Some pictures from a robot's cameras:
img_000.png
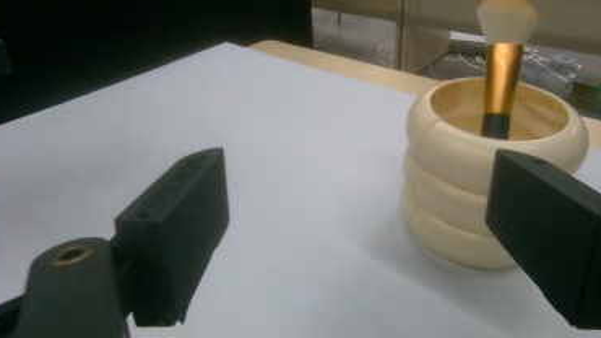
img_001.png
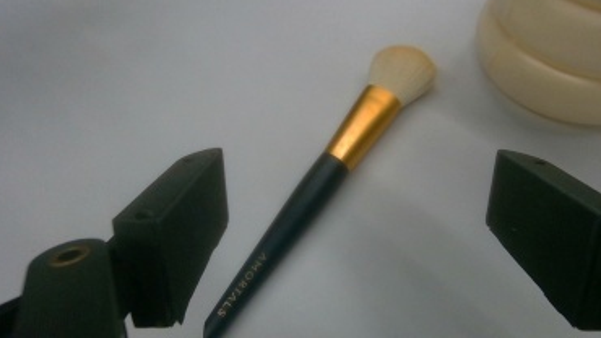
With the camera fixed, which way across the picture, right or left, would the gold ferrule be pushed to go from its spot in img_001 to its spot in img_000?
right
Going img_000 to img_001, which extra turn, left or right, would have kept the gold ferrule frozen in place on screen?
left
